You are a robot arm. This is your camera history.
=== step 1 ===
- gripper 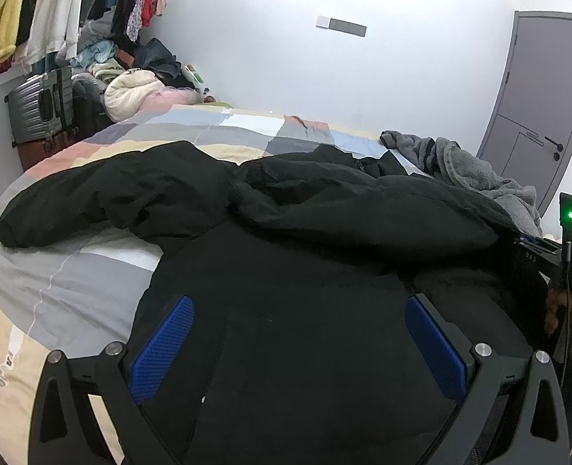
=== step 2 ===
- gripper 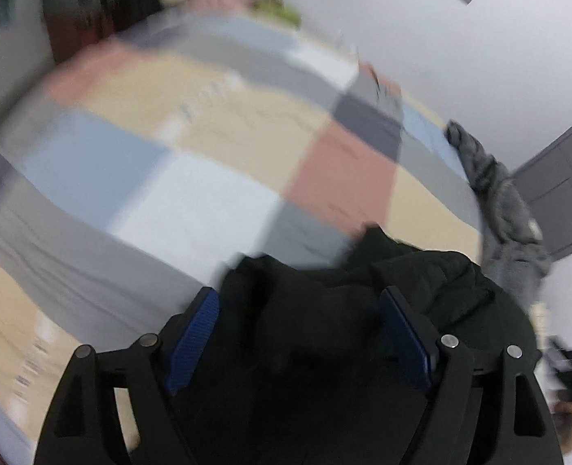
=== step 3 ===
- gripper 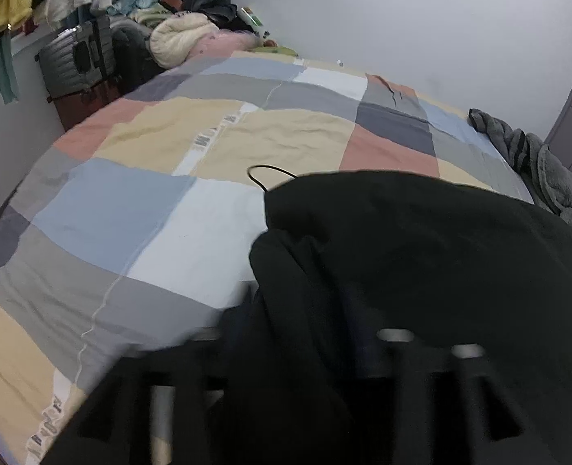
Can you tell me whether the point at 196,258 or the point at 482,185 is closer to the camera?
The point at 196,258.
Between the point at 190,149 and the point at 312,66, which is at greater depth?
The point at 312,66.
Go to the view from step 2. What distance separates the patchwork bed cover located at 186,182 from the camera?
314mm.
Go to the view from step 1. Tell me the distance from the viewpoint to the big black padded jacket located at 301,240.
290mm.
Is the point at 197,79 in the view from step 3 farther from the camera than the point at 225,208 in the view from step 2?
Yes.
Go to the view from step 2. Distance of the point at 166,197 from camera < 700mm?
Yes.
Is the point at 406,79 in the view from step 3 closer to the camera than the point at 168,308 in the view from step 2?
No.
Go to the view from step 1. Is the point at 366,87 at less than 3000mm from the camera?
Yes.
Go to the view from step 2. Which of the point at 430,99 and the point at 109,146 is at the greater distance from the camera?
The point at 430,99.
